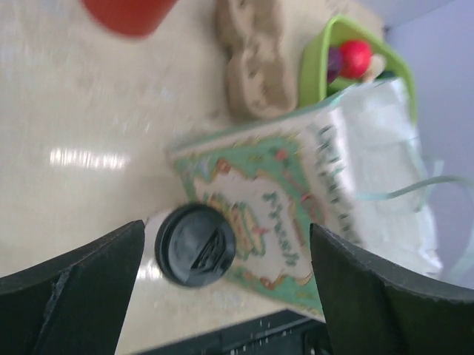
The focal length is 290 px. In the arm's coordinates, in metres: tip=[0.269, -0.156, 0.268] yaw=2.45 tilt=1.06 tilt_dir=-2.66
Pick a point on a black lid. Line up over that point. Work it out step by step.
Black lid: at (195, 244)
Where the gripper would land: (110, 214)
Gap right in the image ≈ 0.058 m
Gap up in the image ≈ -0.027 m
Image right, in the arm's axes = (cos(yaw), sin(yaw)) = (cos(2.45), sin(2.45)) = (-0.770, 0.638)
Image up, in the arm's axes = (-sin(yaw), cos(yaw)) = (-0.638, -0.770)
Move = gap right · image right + gap up · image up = 0.058 · (-0.770, 0.638) + (-0.027) · (-0.638, -0.770) = (-0.027, 0.058) m
Target = tip + move = (0.269, -0.156) + (-0.027, 0.058) = (0.242, -0.098) m
Distance to move = √((-0.027)² + 0.058²) = 0.064 m
Lined up already (within 0.02 m)? 0.064 ≥ 0.02, so no
